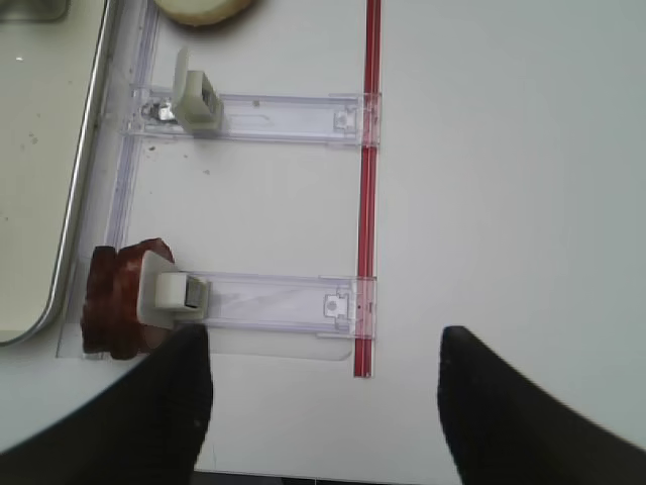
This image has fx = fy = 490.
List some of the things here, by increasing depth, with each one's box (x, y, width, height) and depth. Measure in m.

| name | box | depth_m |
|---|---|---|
| brown sausage piece | [81, 238, 93, 122] | 0.254 |
| red strip | [354, 0, 28, 378] | 0.300 |
| clear plastic slicer guide | [58, 47, 323, 310] | 0.307 |
| metal tray | [0, 0, 120, 346] | 0.354 |

